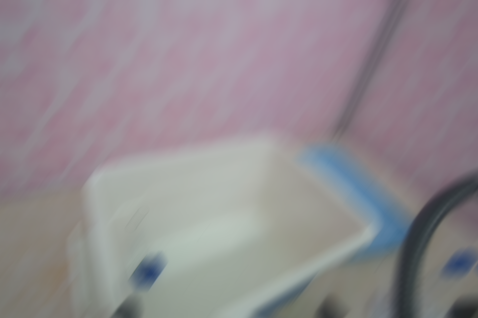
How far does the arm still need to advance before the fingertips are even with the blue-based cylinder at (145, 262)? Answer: 24.3 centimeters.
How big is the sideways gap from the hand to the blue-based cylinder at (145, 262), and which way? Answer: 12.9 centimeters to the left.
